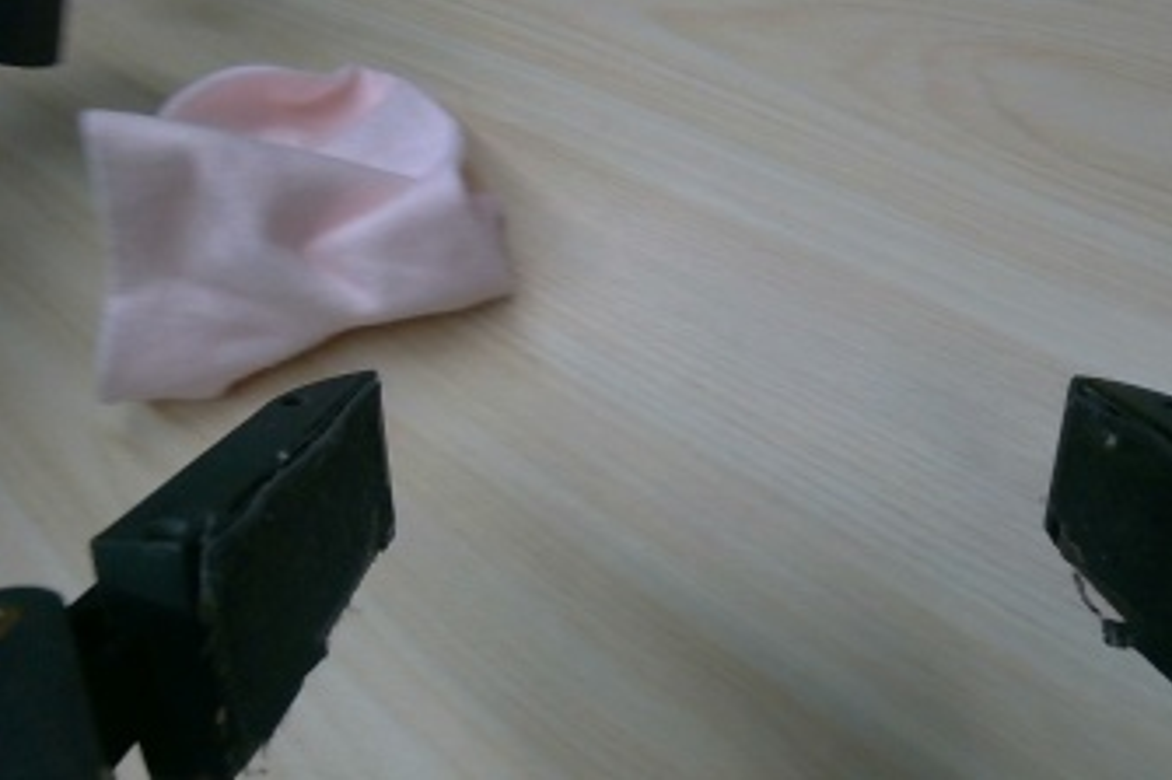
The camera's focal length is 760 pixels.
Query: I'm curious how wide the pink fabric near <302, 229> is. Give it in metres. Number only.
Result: 0.078
